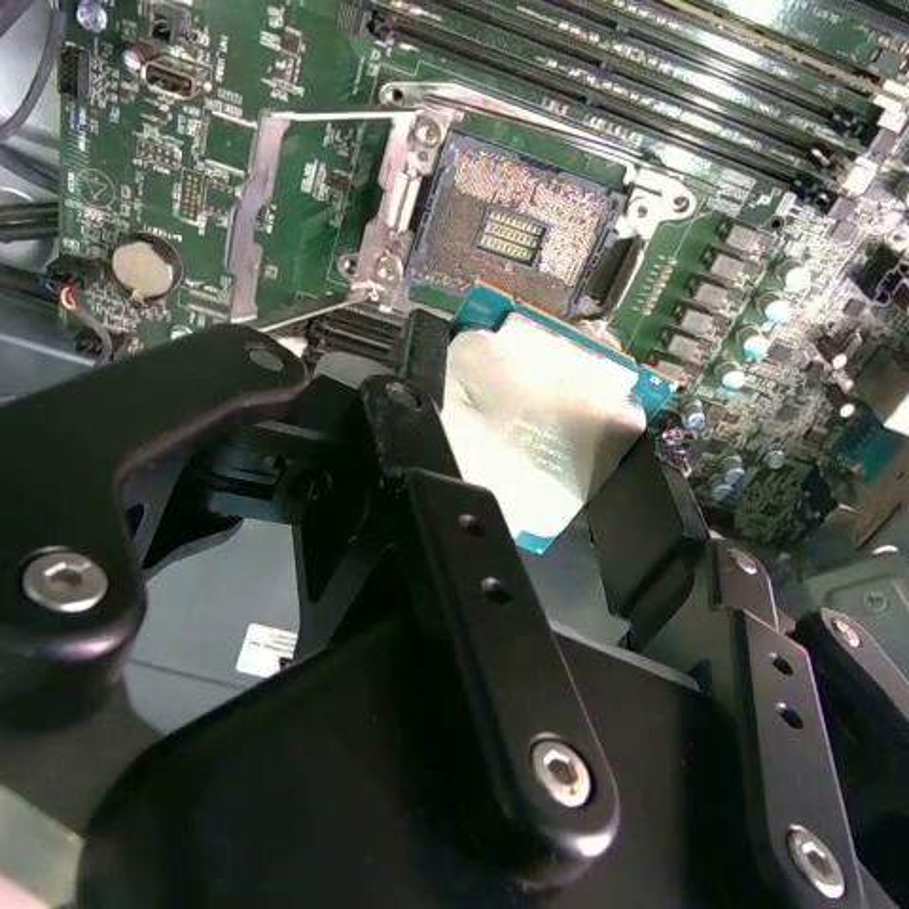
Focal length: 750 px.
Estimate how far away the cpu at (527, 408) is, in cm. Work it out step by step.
Physical size ≈ 4.1 cm
Endpoints: (450, 345), (608, 474)
Size in pixels = √((608 − 450)² + (474 − 345)²) = 204 px
Depth = focal length × physical size / size in pixels = 750 × 4.1 / 204 = 15.1 cm
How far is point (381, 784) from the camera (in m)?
0.06
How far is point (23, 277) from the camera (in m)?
0.27
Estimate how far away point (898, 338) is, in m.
0.26
